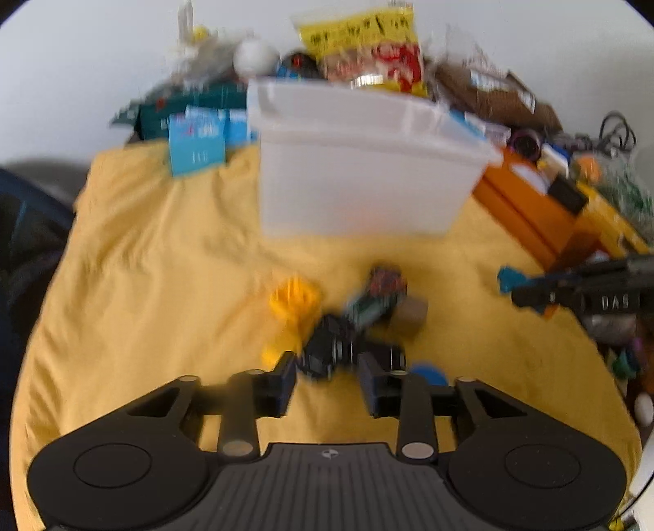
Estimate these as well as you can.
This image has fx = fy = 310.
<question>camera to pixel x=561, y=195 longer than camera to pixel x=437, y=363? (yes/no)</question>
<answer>Yes</answer>
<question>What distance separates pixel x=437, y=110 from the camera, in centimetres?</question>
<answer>36.5</answer>
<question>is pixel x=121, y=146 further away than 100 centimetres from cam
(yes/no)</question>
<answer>No</answer>
